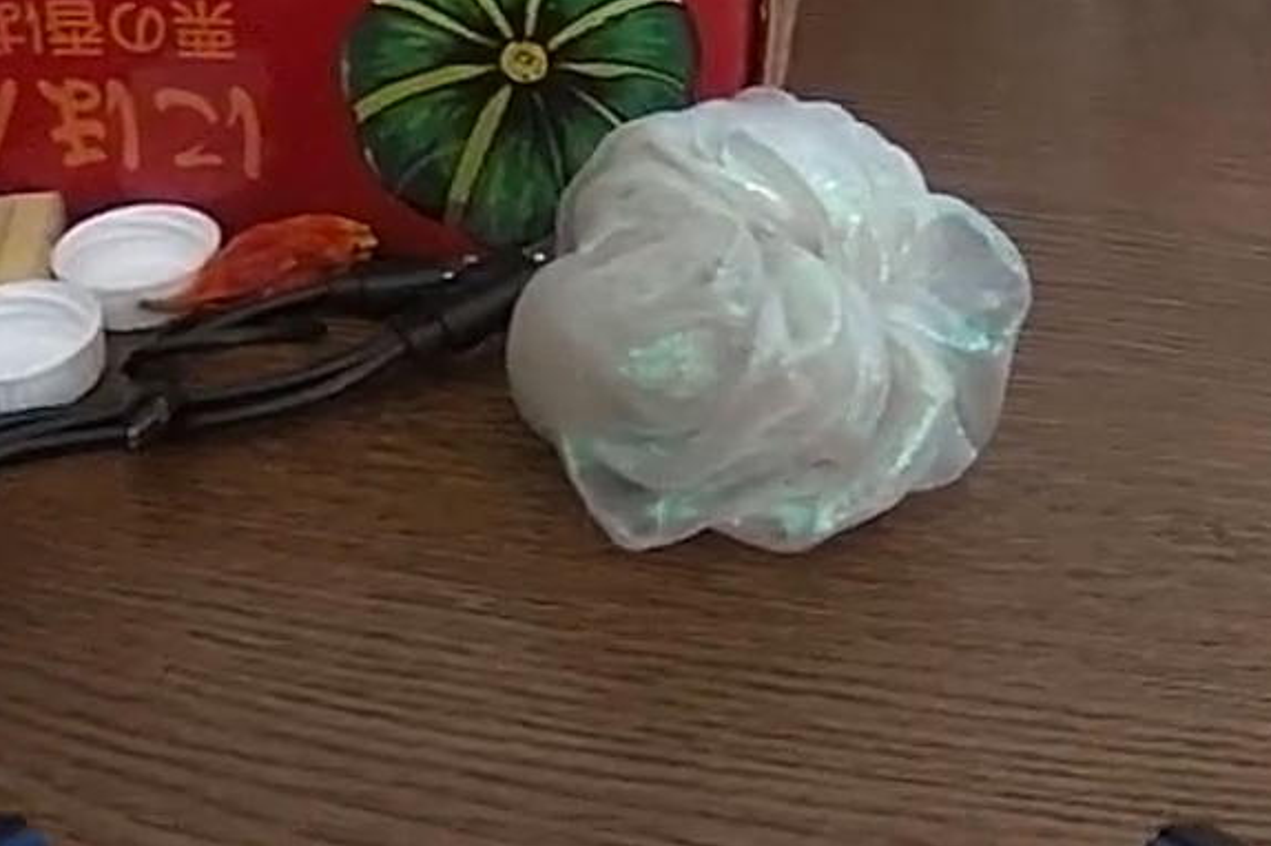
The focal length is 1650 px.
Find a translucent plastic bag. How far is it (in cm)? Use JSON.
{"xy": [760, 337], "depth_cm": 20.6}
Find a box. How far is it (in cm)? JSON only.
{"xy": [415, 58], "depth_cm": 26.9}
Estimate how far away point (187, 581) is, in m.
0.223
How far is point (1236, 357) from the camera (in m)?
0.272
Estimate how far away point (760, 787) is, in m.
0.194
